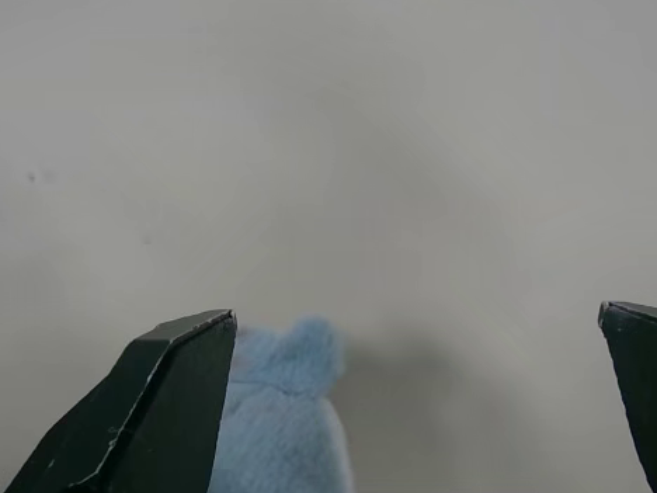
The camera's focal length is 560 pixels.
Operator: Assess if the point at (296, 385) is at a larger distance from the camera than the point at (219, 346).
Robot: Yes.
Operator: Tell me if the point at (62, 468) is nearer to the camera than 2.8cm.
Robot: No.
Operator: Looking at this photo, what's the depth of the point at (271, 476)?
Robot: 12.5cm.
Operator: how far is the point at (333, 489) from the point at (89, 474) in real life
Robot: 8.1cm.
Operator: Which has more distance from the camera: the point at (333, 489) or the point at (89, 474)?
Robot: The point at (333, 489).
